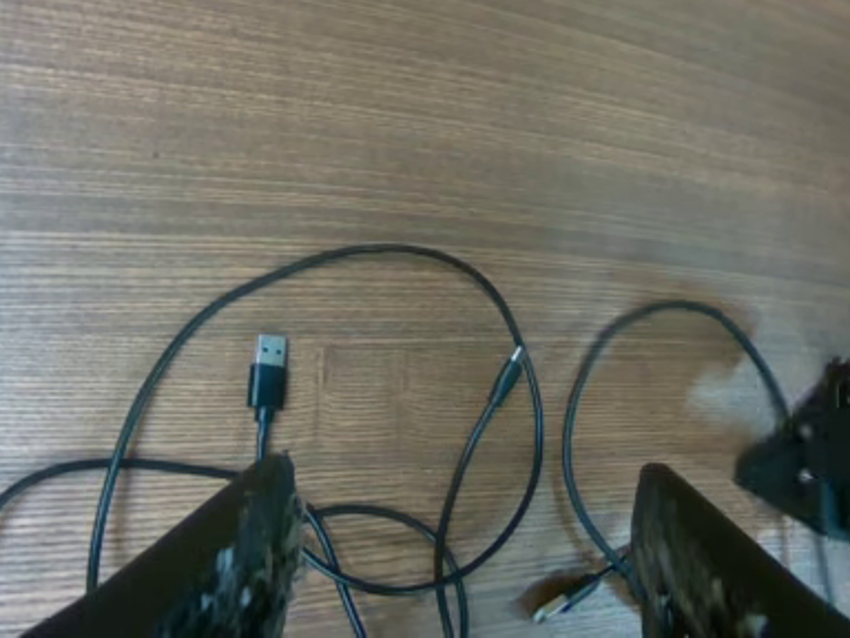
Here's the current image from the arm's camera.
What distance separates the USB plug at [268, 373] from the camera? 28.8 cm.
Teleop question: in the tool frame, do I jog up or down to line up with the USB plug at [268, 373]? Down.
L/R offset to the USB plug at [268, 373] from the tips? Left by 8.2 cm.
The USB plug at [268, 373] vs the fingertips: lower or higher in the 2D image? Higher.
